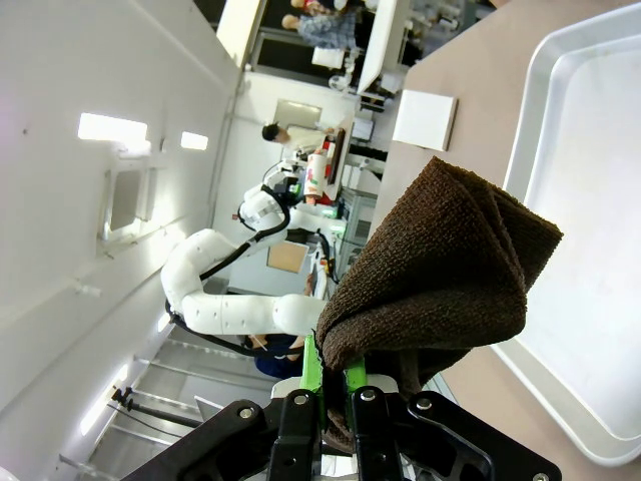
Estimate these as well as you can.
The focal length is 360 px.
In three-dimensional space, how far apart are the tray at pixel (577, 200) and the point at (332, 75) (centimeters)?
615.3 cm
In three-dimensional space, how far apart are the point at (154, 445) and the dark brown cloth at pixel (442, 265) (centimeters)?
357.2 cm
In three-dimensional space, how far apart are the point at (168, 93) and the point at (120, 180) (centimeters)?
115.8 cm
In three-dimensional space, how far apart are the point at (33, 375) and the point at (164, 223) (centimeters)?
252.9 cm
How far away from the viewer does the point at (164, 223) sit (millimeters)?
4024 mm
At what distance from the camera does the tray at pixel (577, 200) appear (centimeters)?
29.0 cm
